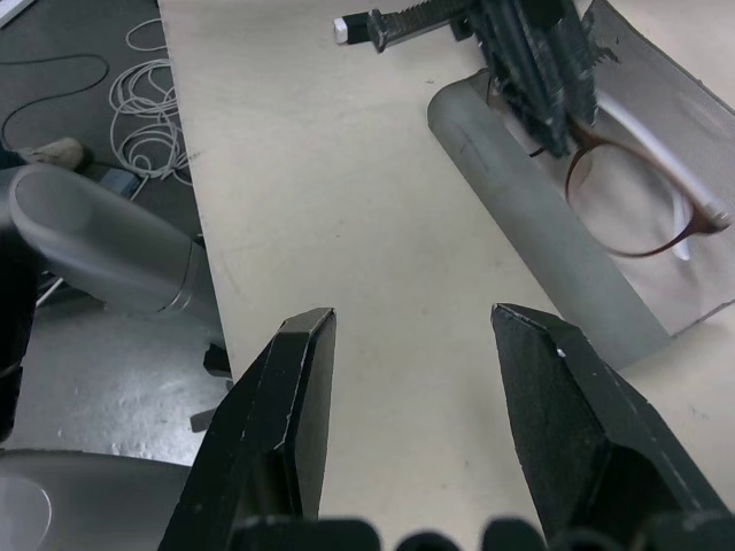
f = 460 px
- estimated depth of the spot at (273, 365) (cm): 7.3
- the spot at (309, 92) observed depth (cm): 24.3
- distance the spot at (273, 365) to the spot at (309, 92) (cm): 20.5
